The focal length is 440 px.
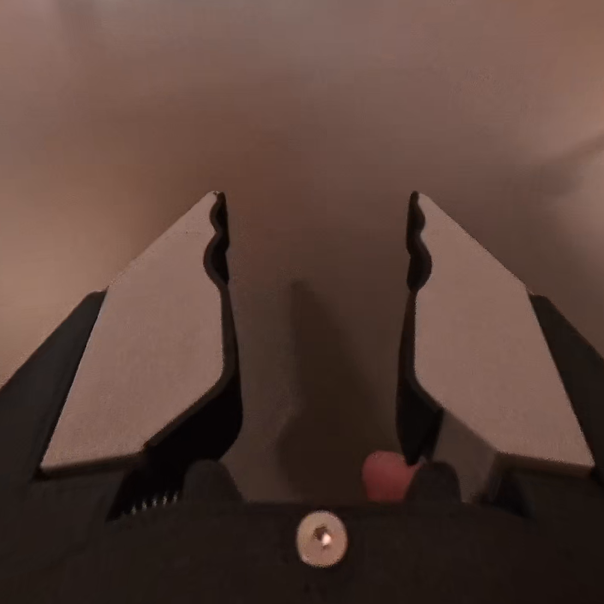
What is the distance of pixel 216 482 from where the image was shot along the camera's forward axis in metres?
0.063

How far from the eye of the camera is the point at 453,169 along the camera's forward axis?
20.2cm

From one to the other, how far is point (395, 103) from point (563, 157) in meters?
0.088

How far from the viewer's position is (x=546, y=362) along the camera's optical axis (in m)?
0.077

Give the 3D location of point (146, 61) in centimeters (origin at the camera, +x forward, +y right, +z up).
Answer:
(22.3, -8.3, 13.1)

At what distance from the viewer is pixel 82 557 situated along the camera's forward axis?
54 millimetres

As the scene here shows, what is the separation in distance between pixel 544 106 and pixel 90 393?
0.795 feet

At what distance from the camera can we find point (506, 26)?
231 millimetres

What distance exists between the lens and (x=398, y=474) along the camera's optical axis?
0.157 m

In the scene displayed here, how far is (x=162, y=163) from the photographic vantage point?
0.669 feet

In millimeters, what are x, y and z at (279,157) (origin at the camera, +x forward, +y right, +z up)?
(204, -10, 71)

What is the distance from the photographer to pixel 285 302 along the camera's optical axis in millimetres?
183

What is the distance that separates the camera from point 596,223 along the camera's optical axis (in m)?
0.192

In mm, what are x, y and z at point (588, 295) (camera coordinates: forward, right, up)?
(181, 122, 4)
